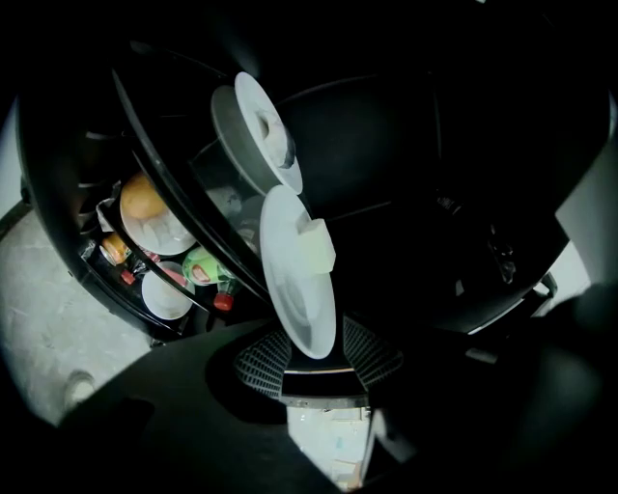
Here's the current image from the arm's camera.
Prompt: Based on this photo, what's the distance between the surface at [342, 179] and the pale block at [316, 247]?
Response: roughly 20.7 centimetres

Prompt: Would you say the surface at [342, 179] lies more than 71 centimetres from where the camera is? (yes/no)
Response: no

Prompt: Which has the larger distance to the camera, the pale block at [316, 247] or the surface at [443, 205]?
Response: the surface at [443, 205]

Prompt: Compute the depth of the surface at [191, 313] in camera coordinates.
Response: roughly 31.4 centimetres

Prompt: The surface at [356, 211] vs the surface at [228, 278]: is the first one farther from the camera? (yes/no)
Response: yes

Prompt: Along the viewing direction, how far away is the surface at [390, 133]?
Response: roughly 21.7 centimetres

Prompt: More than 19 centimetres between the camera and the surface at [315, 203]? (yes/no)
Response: yes

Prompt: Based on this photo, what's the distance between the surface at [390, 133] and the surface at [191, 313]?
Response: roughly 63.2 centimetres

